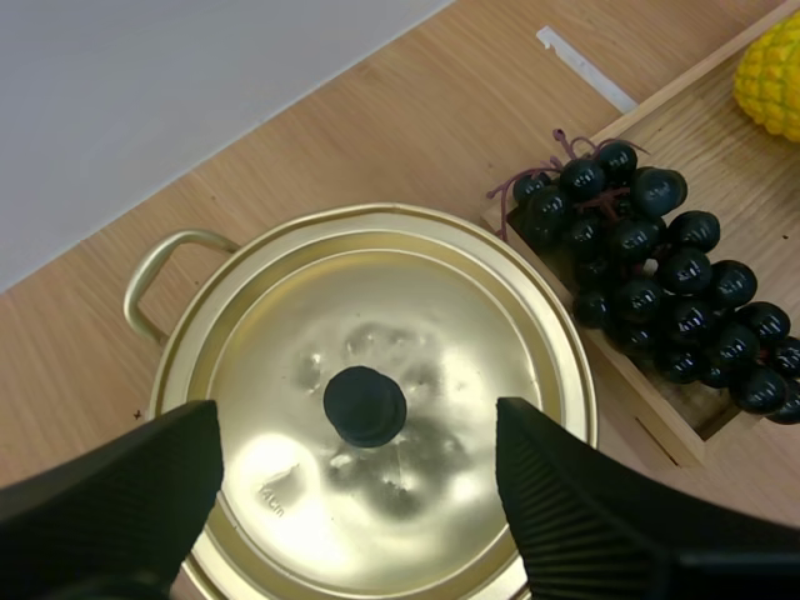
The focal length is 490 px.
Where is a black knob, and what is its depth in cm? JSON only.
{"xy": [365, 406], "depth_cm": 16.0}
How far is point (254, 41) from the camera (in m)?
0.264
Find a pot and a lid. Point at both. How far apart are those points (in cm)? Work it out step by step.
Pot: at (158, 270), depth ≈ 19.4 cm
Lid: at (414, 324), depth ≈ 19.4 cm
Difference across the image ≈ 10.5 cm
Depth difference = 19.4 - 19.4 = 0.0 cm
Straight-line distance = sqrt(difference across the image^2 + depth difference^2) = sqrt(10.5^2 + 0.0^2) = 10.5 cm
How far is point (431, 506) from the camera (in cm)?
17.4
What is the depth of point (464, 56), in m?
0.322
